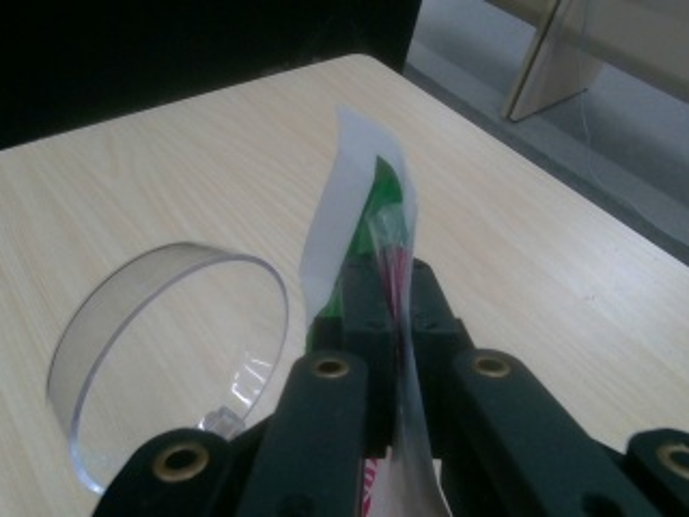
Q1. Tell me: the point at (672,401) or the point at (63,106), which is nearer the camera?
A1. the point at (672,401)

Q2. Next, the distance between the point at (672,401) and the point at (513,121).
A2. 1594 millimeters

Q3. Along the viewing direction, how far away is the point at (608,76)?
A3. 2075 millimeters

Q4. Would you say the point at (513,121) or the point at (35,326) is farther from the camera?
A4. the point at (513,121)

Q5. So is the point at (509,65) further from the camera than 4000 millimeters, would you say? (Y/N)
A5. N

